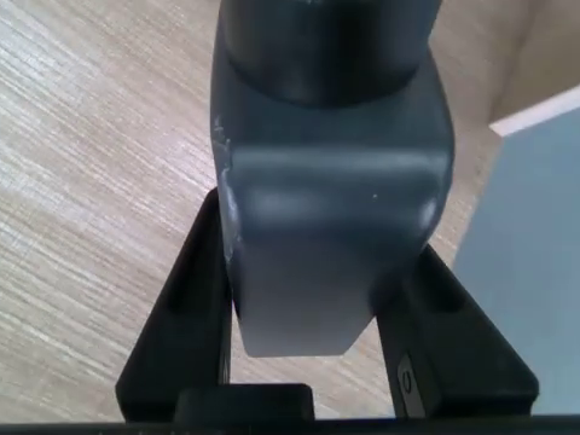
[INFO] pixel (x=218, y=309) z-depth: 8.0 cm.
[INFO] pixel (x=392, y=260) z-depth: 7.5 cm.
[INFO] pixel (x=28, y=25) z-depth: 20.7 cm.
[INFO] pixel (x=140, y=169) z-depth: 21.7 cm.
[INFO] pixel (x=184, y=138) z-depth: 22.7 cm.
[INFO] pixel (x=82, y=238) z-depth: 20.2 cm.
